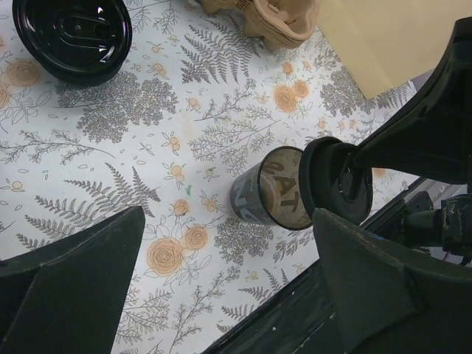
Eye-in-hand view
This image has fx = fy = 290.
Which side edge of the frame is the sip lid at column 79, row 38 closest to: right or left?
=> Left.
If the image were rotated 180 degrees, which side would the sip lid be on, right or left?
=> Right.
